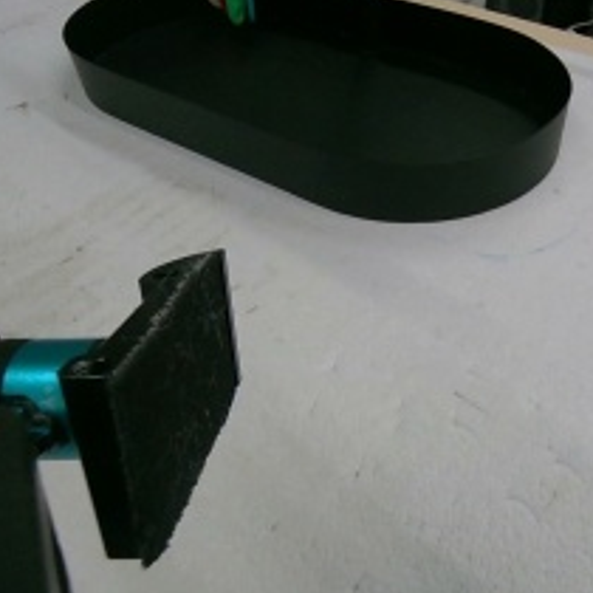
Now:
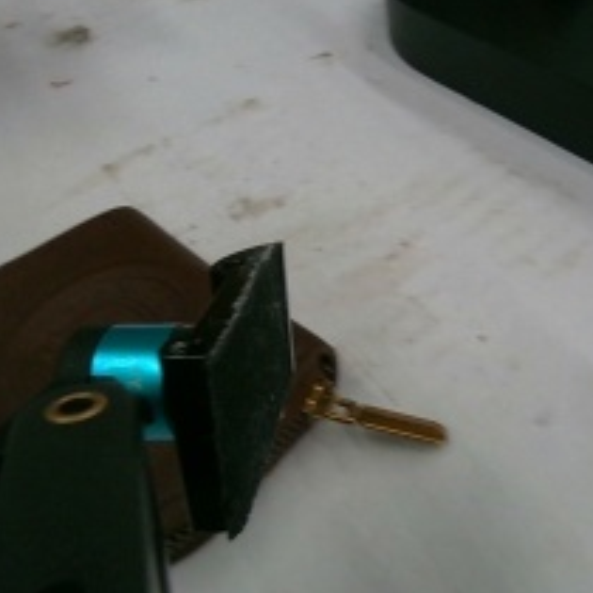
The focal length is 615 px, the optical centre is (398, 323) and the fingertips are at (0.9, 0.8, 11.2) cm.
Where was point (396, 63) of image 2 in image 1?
[88, 108]
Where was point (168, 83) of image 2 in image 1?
out of view
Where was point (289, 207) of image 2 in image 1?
out of view
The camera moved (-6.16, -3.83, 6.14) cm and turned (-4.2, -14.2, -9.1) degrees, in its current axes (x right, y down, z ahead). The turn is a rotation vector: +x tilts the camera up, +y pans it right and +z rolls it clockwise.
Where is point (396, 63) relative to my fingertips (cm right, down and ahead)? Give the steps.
In image 1: (88, 108)
Lens distortion: small
With the camera's turn undone = (88, 108) rotated by (4.2, 14.2, 9.1) degrees = (292, 43)
Parallax in x = 292 - 396 = -104 px
Pixels from centre = 292 - 398 = -106 px
Depth = (focal length · move right - pixels from centre · move ahead) / parallax = (615 · (-6.16) - (-106) · 6.14) / (-104) = (-3788.4 - (-650.84)) / (-104) = -3137.56 / (-104) = 30.2 cm
Right of the camera = (x - centre x) · depth / focal length = (396 - 398) · 30.2 / 615 = -0.1 cm
Down from the camera = (y - centre y) · depth / focal length = (63 - 323) · 30.2 / 615 = -12.8 cm
Offset = (right, down, depth) - fingertips = (-0.1, -12.8, 30.2) - (0.9, 0.8, 11.2) = (-1.0, -13.6, 19.0) cm
Would closing now pinch that exact spot? no
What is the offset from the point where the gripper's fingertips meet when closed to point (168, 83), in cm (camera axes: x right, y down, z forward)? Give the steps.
In image 1: out of view, so can't triangulate
Estimated depth ≈ 30.4 cm
Right of the camera ≈ -11.5 cm
Down from the camera ≈ -12.0 cm
Offset = (right, down, depth) - fingertips = (-11.5, -12.0, 30.4) - (0.9, 0.8, 11.2) = (-12.4, -12.8, 19.2) cm
Would closing now pinch that exact spot? no
